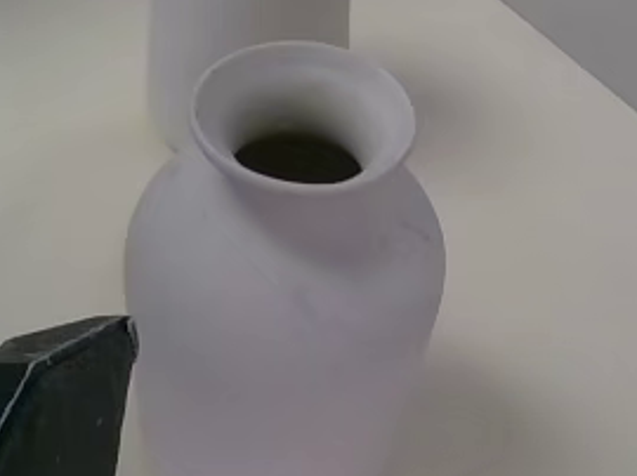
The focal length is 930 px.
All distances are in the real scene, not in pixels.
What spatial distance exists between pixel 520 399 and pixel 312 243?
0.159 metres

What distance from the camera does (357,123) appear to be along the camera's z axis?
21.3cm

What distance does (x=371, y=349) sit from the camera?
209mm

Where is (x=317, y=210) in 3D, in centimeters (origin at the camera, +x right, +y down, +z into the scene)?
(0.0, -0.5, 18.9)

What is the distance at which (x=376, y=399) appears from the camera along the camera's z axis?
0.223m

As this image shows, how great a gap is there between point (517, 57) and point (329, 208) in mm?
301

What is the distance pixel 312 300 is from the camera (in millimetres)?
195

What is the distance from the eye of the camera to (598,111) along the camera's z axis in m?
0.440

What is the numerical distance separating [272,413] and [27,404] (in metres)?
0.145

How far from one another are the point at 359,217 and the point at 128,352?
0.095 metres

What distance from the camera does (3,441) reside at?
0.224 ft

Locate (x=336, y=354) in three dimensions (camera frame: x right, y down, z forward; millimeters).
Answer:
(4, 26, 204)

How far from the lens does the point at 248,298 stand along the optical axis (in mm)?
198

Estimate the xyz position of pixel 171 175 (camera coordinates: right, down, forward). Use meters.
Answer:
(-0.035, -0.015, 0.222)

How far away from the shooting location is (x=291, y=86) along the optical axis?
0.215 meters

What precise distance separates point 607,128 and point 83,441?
386mm

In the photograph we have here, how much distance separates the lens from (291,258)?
0.632ft

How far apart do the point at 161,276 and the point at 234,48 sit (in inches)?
5.43
